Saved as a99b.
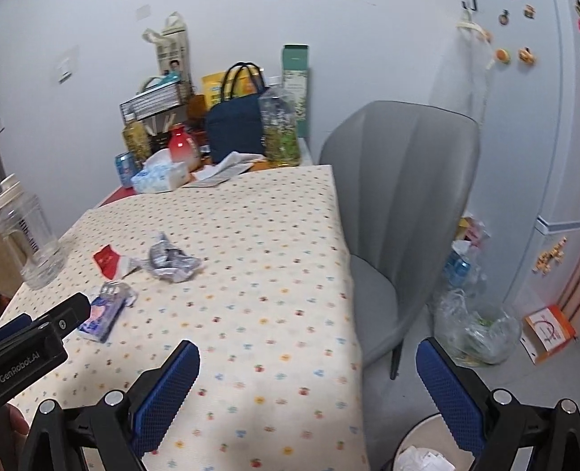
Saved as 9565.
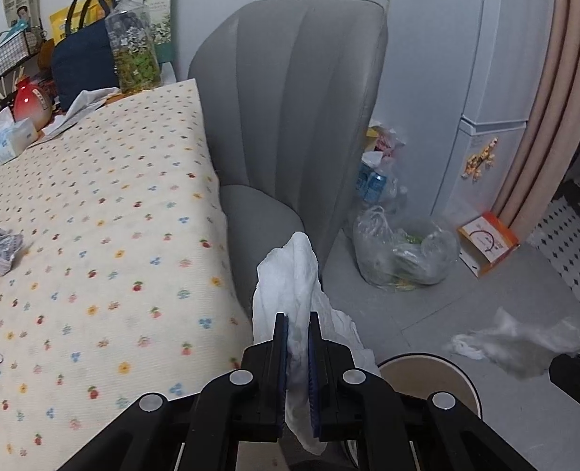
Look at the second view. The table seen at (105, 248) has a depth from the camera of 0.187 metres.
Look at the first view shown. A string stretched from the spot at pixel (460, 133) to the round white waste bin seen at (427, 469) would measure 0.789 metres.
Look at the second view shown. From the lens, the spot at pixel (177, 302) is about 0.156 metres away.
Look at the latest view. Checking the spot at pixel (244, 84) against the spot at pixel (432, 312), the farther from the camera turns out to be the spot at pixel (432, 312).
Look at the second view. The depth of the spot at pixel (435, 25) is 0.620 metres.
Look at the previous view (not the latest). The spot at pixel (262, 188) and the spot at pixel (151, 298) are 0.326 metres apart.
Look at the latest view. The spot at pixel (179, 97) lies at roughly 0.416 metres from the camera.
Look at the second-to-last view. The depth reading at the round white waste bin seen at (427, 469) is 0.428 metres.
